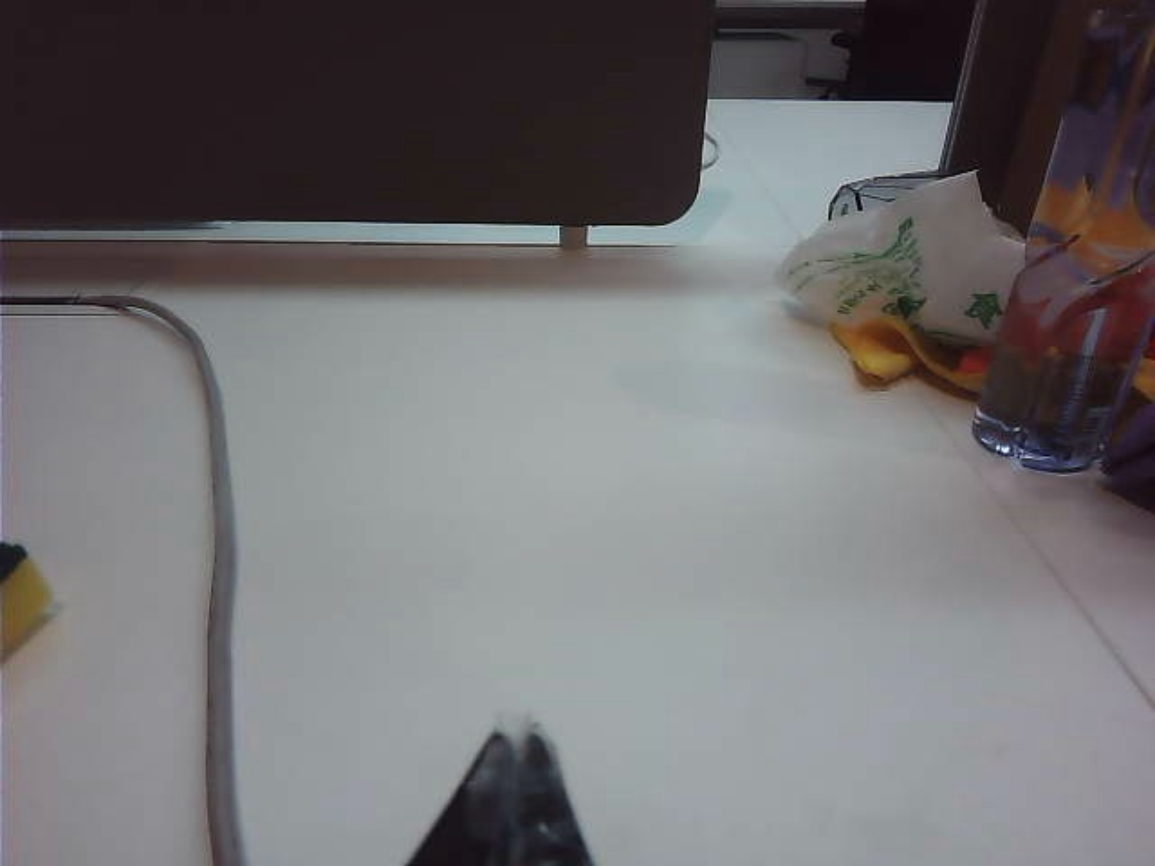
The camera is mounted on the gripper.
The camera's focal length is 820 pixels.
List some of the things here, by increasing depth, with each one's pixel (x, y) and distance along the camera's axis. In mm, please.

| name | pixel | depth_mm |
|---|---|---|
| gray cable | [226, 841] | 235 |
| yellow black object | [27, 601] | 297 |
| clear drinking glass | [1076, 327] | 371 |
| white plastic bag | [935, 258] | 459 |
| yellow black object | [885, 350] | 496 |
| black monitor | [1020, 65] | 584 |
| black monitor | [118, 112] | 601 |

